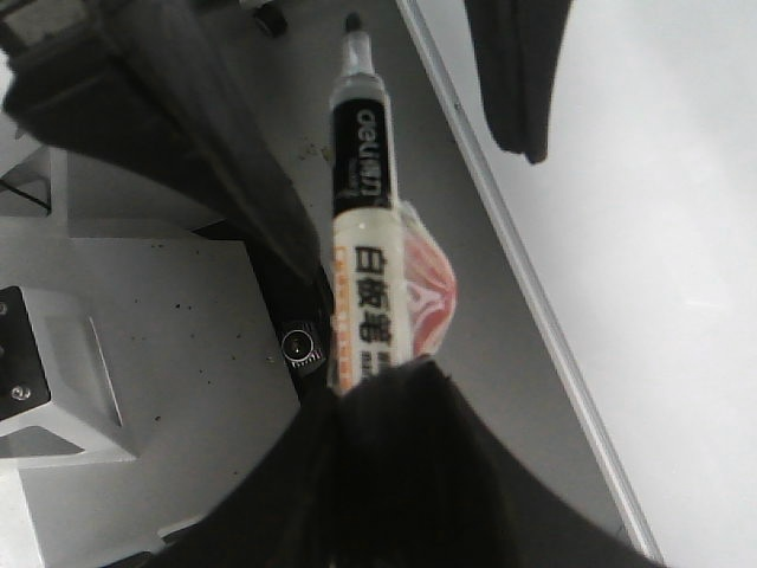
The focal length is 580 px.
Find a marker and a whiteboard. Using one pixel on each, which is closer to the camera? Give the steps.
Marker: at (364, 237), depth: about 12.7 cm
Whiteboard: at (662, 237), depth: about 32.6 cm
Depths: 12.7 < 32.6
Answer: marker
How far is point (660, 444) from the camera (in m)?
0.361
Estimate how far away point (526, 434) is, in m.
1.086
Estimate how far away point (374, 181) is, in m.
0.133
